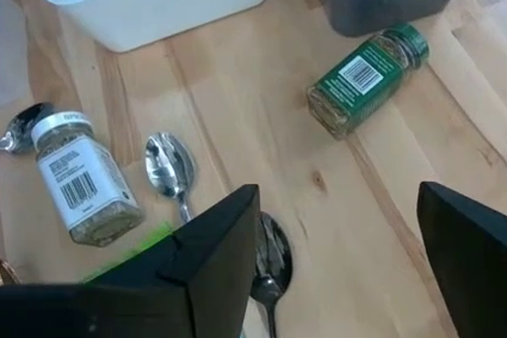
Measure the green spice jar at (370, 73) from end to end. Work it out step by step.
Actual span ≈ 11.3 cm
Edges: (319, 119), (419, 32)
Apparent span = √((419 − 319)² + (119 − 32)²) = 133 px
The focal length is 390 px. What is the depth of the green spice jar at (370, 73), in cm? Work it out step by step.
Depth = focal length × actual span ÷ apparent span = 390 × 11.3 ÷ 133 = 33.1 cm
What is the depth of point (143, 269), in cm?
6.2
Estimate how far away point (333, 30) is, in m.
0.384
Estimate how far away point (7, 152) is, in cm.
35.0
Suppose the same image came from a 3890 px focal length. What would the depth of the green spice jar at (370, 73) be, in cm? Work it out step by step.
Depth = focal length × actual span ÷ apparent span = 3890 × 11.3 ÷ 133 = 330.5 cm
